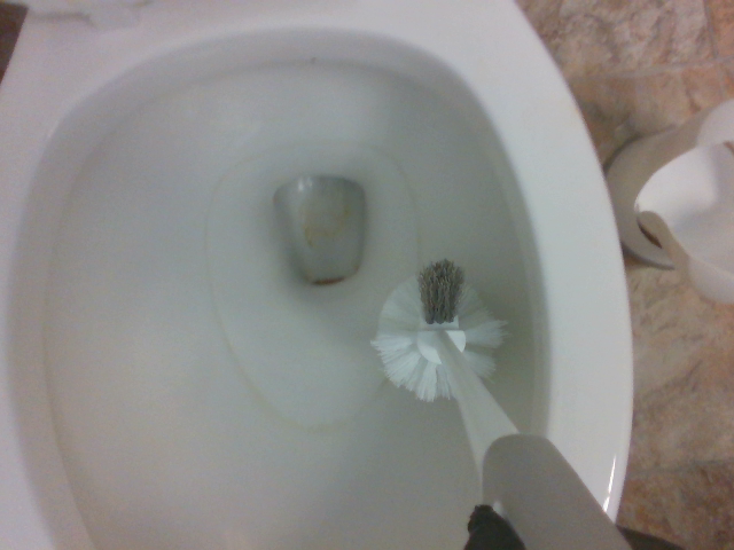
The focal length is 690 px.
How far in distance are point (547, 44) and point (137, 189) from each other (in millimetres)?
490

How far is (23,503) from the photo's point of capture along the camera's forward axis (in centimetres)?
35.1

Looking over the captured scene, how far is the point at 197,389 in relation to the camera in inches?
19.27

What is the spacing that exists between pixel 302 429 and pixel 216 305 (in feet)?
0.371

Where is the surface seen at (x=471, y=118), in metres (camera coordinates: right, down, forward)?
(0.055, -0.081, 0.375)

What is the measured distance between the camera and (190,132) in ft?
1.541

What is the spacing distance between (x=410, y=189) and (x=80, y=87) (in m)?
0.240

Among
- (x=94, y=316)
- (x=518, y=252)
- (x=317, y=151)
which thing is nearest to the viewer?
(x=518, y=252)

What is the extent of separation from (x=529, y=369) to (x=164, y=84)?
0.849ft

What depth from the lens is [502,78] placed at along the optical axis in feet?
1.183

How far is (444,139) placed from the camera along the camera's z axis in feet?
1.401

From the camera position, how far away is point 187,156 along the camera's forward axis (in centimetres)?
48.7

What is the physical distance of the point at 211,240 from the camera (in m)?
0.534

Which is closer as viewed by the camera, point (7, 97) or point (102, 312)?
point (7, 97)

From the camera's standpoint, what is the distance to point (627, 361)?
337 mm

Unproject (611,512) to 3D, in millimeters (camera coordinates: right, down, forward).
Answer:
(113, 114, 326)

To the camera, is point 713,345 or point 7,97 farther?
point 713,345
